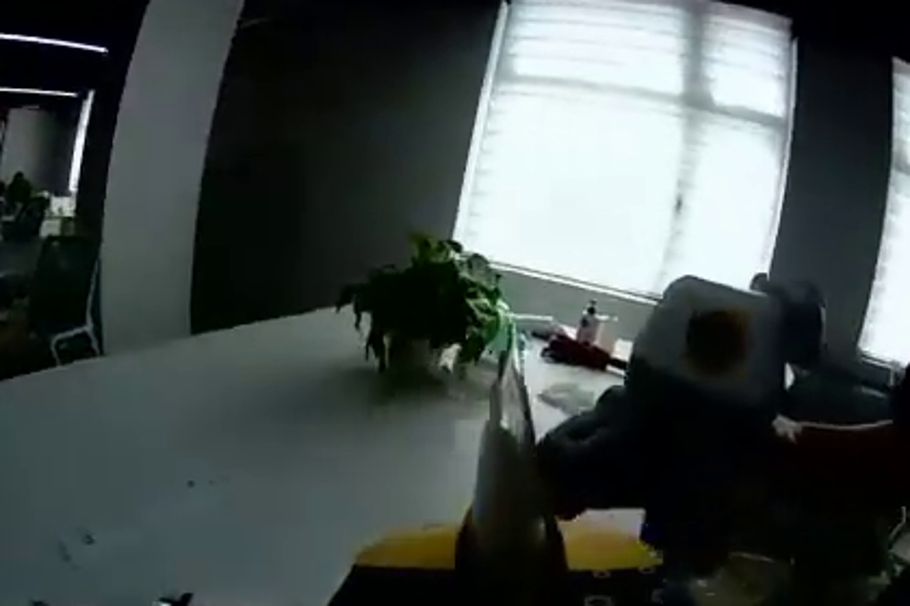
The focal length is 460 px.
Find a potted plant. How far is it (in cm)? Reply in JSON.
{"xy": [438, 304], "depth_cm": 105.3}
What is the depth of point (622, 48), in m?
2.239
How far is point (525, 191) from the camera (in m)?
2.579
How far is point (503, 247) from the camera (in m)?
2.671
